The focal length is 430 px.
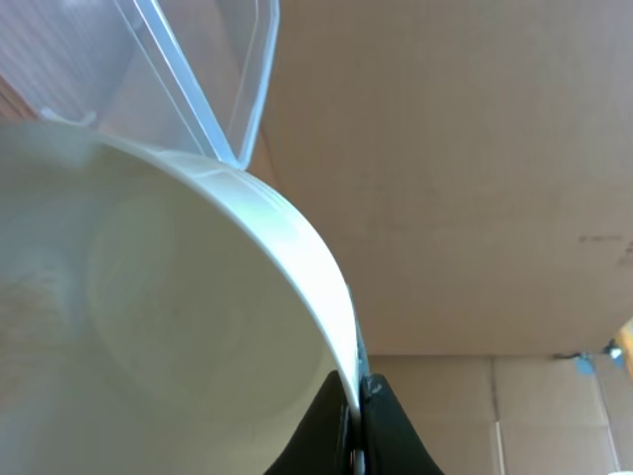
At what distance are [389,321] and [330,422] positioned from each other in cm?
107.5

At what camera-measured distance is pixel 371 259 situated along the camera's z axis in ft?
2.87

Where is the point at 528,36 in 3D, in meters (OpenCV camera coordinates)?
(0.240, -0.229, 0.464)

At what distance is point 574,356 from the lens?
1208 mm

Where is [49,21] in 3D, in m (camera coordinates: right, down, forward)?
(-0.147, -0.120, 0.250)

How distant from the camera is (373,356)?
133.4 centimetres

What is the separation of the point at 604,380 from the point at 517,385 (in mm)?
247

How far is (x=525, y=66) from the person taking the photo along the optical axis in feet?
1.62

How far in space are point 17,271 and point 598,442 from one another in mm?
1399

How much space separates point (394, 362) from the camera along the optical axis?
131.5 centimetres

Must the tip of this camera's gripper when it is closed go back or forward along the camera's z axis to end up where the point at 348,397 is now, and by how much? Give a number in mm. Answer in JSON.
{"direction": "back", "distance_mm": 21}

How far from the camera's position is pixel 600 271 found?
32.78 inches

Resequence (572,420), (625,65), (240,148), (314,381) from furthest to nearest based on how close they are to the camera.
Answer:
1. (572,420)
2. (625,65)
3. (240,148)
4. (314,381)

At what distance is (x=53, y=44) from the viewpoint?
0.822 ft

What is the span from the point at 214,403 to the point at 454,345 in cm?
119.2

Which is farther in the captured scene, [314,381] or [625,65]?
[625,65]

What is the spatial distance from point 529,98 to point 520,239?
0.32 m

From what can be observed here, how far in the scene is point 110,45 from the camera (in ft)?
0.98

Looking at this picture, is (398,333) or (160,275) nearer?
(160,275)

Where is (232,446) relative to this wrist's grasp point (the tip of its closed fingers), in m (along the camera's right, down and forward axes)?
(-0.031, 0.025, 0.029)

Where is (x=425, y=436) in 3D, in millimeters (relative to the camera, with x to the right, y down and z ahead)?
(311, 566, 1192)

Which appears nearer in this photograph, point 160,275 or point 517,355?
point 160,275

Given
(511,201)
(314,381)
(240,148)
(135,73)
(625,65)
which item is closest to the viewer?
(314,381)

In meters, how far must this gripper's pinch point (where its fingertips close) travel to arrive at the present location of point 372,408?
0.02

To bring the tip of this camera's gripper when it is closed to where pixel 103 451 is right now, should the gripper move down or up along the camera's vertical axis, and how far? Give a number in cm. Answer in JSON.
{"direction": "down", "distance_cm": 2.3}

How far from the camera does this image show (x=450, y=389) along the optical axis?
1242mm

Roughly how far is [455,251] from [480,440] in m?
0.66
